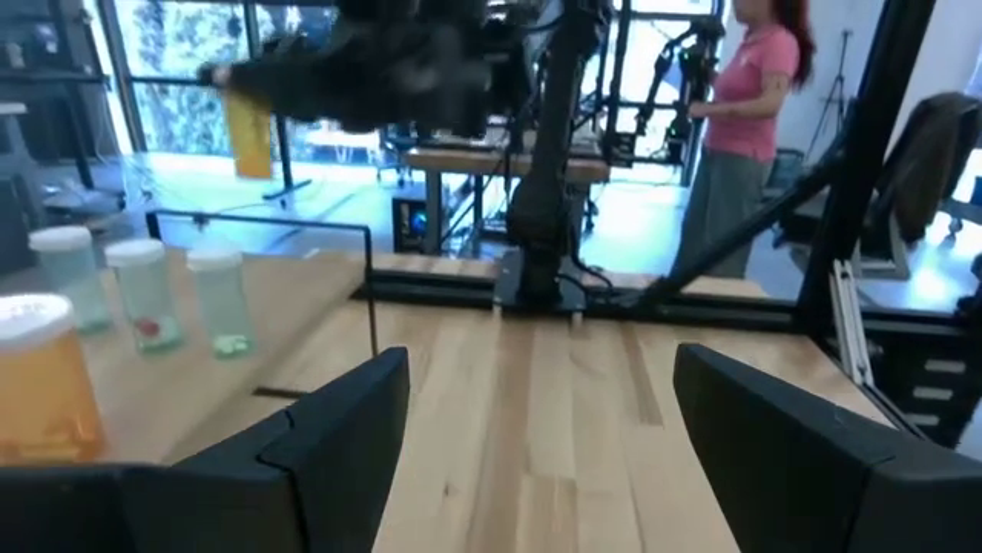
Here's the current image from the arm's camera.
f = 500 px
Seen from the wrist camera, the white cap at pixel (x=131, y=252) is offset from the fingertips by 20.9 centimetres left.
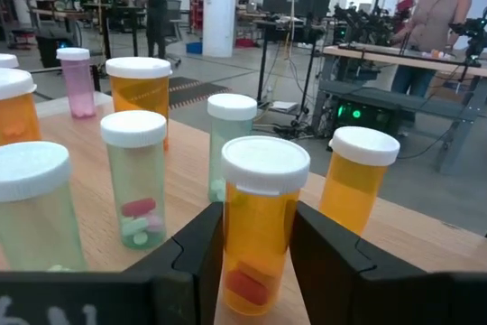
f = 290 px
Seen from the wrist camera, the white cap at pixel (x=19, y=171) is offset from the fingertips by 7.4 centimetres left.
